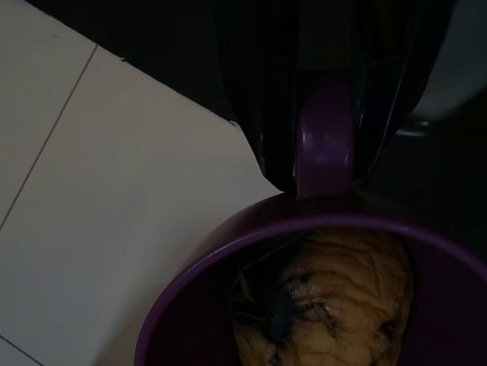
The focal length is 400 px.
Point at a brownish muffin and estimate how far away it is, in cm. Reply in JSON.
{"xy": [322, 308], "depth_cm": 12.6}
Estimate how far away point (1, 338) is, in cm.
66.2
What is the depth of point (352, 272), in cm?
12.4
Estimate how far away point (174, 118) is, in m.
0.63
